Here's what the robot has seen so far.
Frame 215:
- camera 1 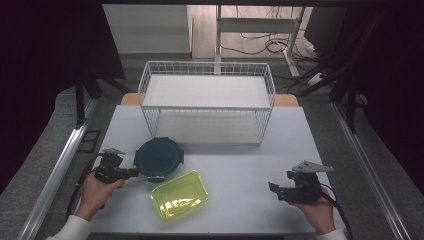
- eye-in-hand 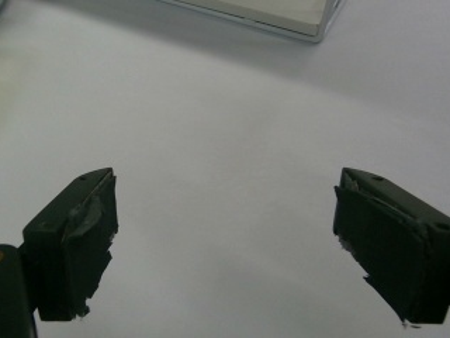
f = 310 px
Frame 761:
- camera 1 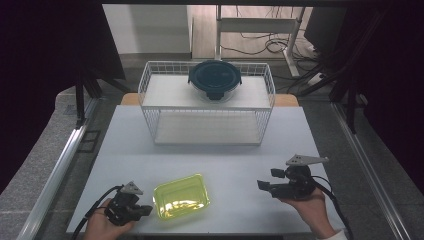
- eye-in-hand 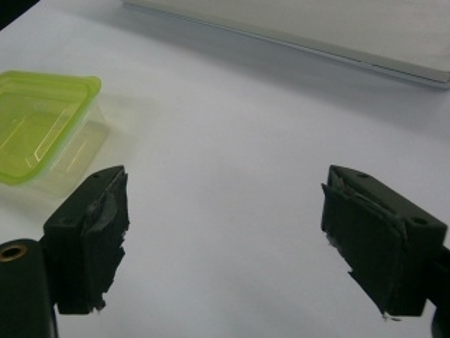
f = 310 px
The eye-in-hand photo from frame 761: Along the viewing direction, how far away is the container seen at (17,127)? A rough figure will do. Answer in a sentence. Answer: That's 276 millimetres.
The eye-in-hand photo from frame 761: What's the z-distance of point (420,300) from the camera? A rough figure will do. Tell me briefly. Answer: Roughly 75 millimetres.
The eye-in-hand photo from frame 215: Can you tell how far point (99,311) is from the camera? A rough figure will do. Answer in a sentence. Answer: It's roughly 153 millimetres from the lens.
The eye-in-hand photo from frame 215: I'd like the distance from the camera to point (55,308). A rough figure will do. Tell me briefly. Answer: 64 millimetres from the camera.
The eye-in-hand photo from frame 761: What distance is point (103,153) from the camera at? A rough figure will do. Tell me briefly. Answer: 274 millimetres or so.
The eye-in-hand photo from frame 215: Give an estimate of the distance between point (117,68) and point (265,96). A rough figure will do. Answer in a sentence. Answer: I get 121 millimetres.
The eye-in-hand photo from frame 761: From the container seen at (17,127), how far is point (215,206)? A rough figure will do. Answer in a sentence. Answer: They're about 210 millimetres apart.
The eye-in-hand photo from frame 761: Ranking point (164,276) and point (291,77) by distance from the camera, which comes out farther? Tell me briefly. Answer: Farther: point (291,77)
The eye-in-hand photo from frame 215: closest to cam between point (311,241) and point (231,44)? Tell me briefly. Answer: point (311,241)
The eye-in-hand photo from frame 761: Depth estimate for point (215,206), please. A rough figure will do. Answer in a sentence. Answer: Its depth is about 223 millimetres.
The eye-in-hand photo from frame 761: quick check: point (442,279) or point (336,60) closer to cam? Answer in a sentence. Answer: That's point (442,279).
